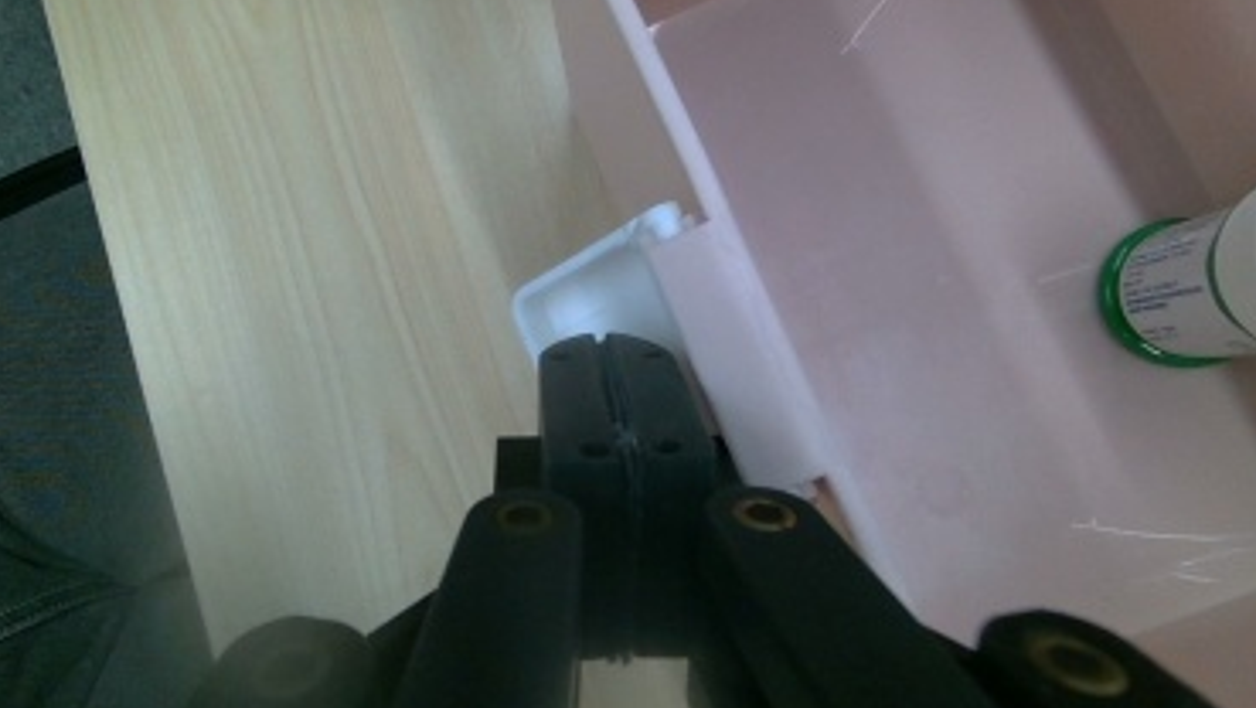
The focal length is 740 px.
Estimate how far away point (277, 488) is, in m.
0.221
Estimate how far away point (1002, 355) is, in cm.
20.0
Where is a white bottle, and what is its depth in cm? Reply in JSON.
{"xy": [1189, 287], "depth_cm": 17.4}
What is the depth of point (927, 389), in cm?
20.1
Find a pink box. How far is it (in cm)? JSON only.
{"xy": [839, 216], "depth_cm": 20.7}
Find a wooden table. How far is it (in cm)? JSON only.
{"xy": [291, 253], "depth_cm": 22.8}
